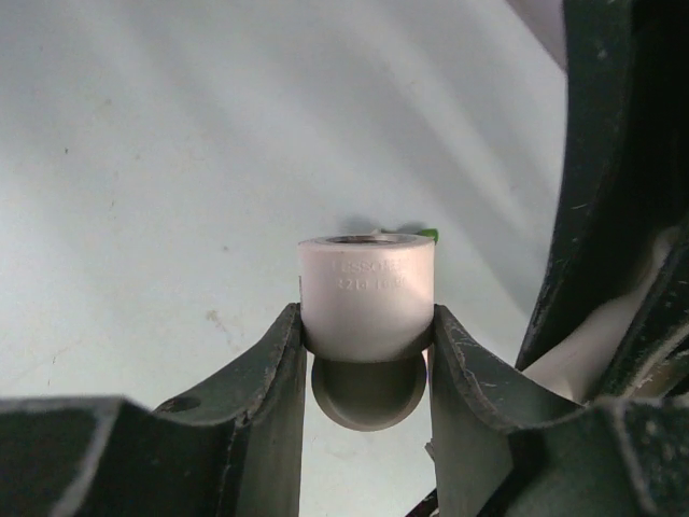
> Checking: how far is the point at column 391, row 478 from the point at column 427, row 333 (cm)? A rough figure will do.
Best guess: 38 centimetres.
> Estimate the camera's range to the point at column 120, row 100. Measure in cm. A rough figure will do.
Somewhere near 52 centimetres.
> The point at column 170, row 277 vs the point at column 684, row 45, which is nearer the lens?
The point at column 684, row 45 sits closer.
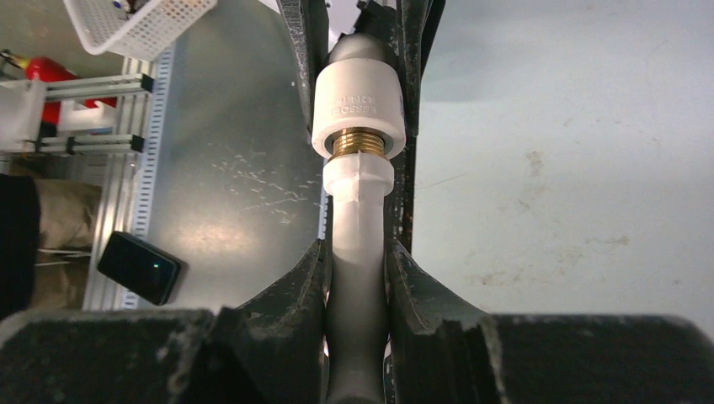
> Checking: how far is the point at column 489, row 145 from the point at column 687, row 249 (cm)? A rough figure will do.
Best guess: 27 centimetres.
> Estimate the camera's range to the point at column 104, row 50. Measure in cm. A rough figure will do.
Somewhere near 61 centimetres.
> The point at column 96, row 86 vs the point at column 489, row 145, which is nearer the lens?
The point at column 489, row 145 sits closer.
